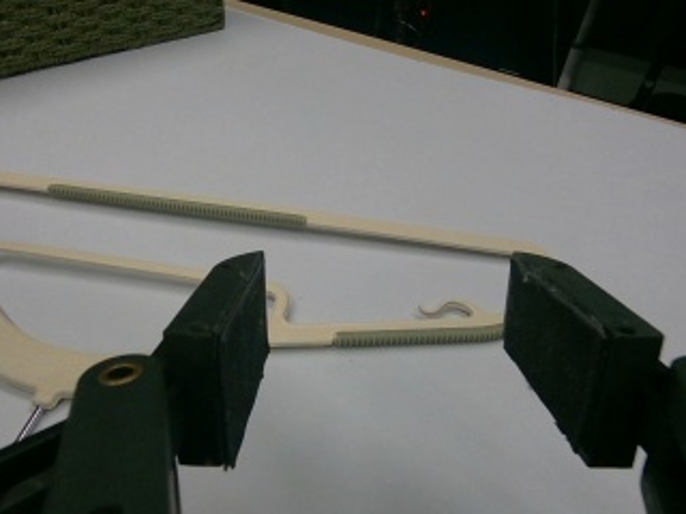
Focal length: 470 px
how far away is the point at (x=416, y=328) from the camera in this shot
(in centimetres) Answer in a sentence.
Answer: That's 21.0 cm.
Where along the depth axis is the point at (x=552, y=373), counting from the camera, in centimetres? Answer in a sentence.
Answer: The point at (x=552, y=373) sits about 8.5 cm away.
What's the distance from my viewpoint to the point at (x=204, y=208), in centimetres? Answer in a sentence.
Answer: I'd estimate 27.3 cm.
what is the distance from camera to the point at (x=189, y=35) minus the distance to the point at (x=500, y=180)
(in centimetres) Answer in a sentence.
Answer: That's about 19.4 cm.
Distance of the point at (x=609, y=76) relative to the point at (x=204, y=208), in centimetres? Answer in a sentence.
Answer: I get 165.0 cm.
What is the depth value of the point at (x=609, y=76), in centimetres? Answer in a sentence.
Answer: I'd estimate 149.9 cm.
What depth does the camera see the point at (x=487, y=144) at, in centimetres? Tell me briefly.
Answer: About 36.2 cm.
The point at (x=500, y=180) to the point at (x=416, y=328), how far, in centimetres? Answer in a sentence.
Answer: It comes to 16.0 cm.
